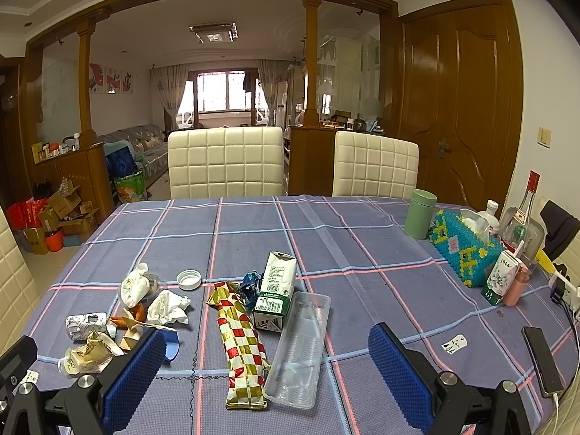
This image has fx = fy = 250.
Swinging the camera left or right: which one points it more away from the green canister?
Answer:
left
Which side of the image is free of the green canister, left or right?
Answer:
left
